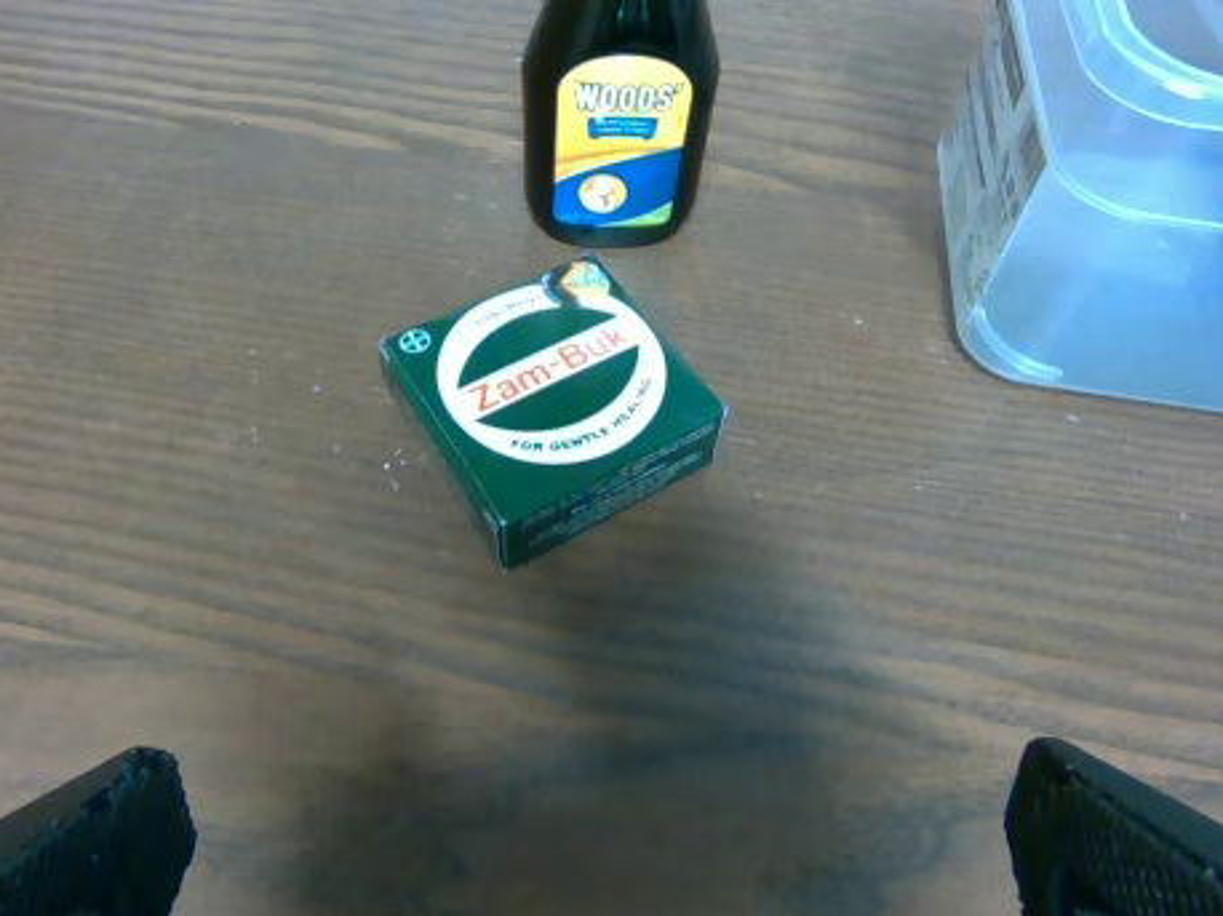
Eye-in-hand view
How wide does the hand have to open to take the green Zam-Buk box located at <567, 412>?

6.2 cm

